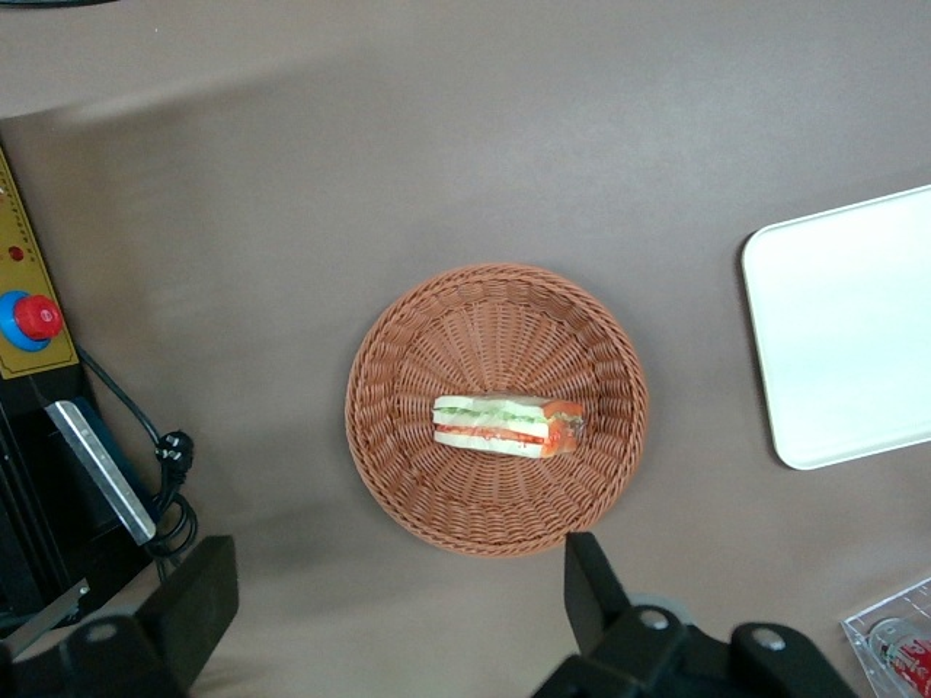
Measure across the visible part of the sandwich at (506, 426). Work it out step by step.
Physical size ≈ 5.1 cm
Edges: (504, 454), (510, 396)
Apparent size = √((510 − 504)² + (454 − 396)²) = 58 px
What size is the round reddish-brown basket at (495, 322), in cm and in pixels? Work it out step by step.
Physical size ≈ 29.4 cm
Edges: (345, 410), (646, 410)
Apparent size = 646 − 345 = 301 px
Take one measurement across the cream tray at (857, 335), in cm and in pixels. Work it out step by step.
Physical size ≈ 26.5 cm
Edges: (832, 211), (876, 453)
Apparent size = √((876 − 832)² + (453 − 211)²) = 246 px
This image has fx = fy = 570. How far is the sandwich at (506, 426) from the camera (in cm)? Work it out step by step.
Depth = focal length × physical size ÷ apparent size = 570 × 5.1 ÷ 58 = 50.1 cm
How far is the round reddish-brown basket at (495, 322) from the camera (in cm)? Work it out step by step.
Depth = focal length × physical size ÷ apparent size = 570 × 29.4 ÷ 301 = 55.7 cm
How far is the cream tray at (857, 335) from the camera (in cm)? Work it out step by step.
Depth = focal length × physical size ÷ apparent size = 570 × 26.5 ÷ 246 = 61.4 cm
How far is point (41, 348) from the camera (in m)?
0.537
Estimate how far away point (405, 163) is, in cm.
56.7
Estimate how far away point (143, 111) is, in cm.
56.0
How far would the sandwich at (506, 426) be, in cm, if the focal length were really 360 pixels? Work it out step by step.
Depth = focal length × physical size ÷ apparent size = 360 × 5.1 ÷ 58 = 31.7 cm
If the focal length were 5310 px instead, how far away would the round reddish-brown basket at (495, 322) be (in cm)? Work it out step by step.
Depth = focal length × physical size ÷ apparent size = 5310 × 29.4 ÷ 301 = 518.7 cm
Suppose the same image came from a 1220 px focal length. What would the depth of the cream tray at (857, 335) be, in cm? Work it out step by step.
Depth = focal length × physical size ÷ apparent size = 1220 × 26.5 ÷ 246 = 131.4 cm
